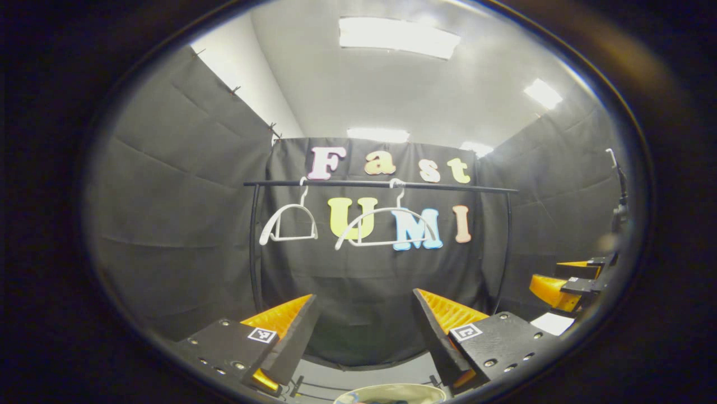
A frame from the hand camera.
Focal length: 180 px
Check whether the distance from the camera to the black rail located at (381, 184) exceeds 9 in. Yep.
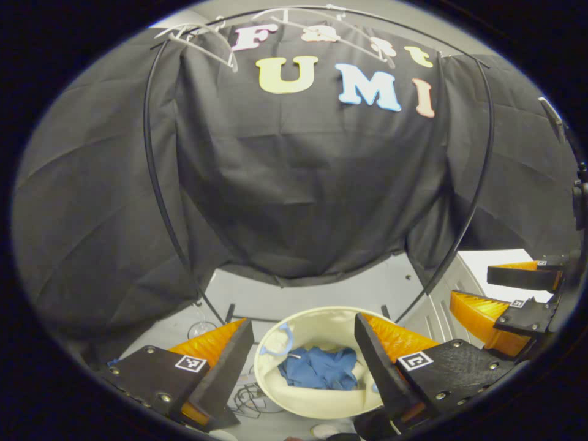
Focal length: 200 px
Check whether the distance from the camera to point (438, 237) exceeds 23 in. Yep.
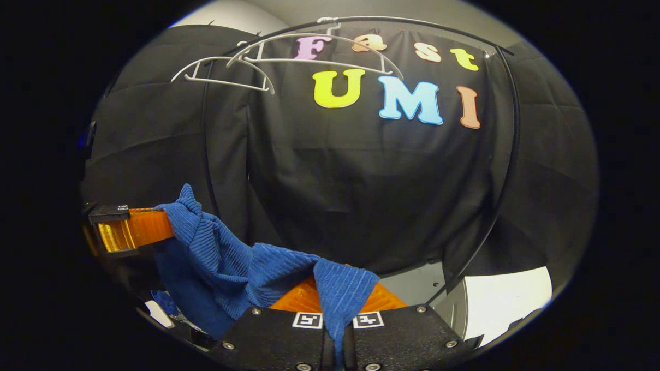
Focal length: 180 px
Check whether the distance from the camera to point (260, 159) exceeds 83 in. Nope.
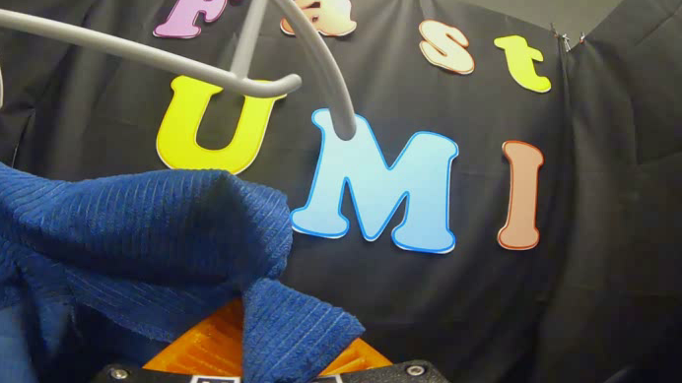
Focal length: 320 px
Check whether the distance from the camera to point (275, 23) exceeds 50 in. Nope.
